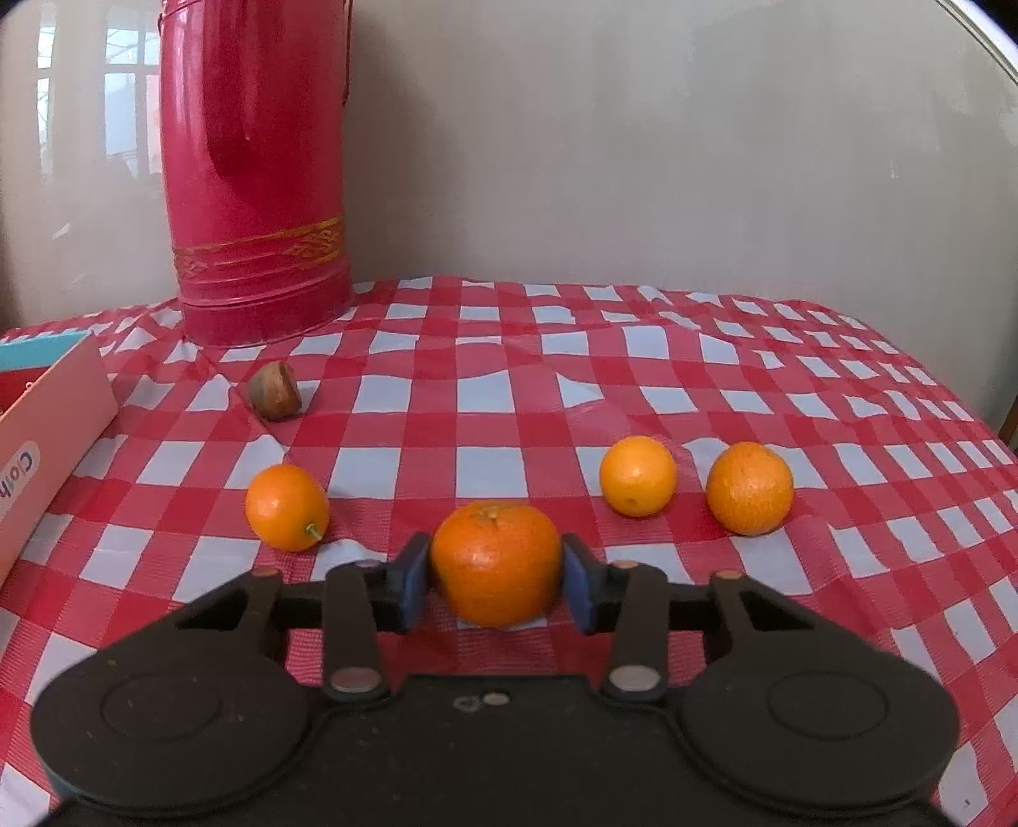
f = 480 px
- Would the brown fruit at (273,394) need a longer hook than the orange at (496,555) to pull it in to the camera? Answer in JSON.
- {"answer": "yes"}
- Suppose the lens faces south horizontally: is the brown fruit at (273,394) more to the east or west of the image centre? Answer in JSON.
- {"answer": "east"}
- Tapping the brown fruit at (273,394) on its left edge sends it which way, away from the centre or toward the centre of the image? Answer in JSON.
- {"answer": "toward the centre"}
- By the rule that equal-sized things look smaller with distance, which of two equal-sized objects at these positions would seem largest, the brown fruit at (273,394) or the orange at (496,555)? Answer in JSON.
- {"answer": "the orange"}
- If the items were listed from top to bottom as they appear in the image, would the orange at (496,555) come after the brown fruit at (273,394)? Answer in JSON.
- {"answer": "yes"}
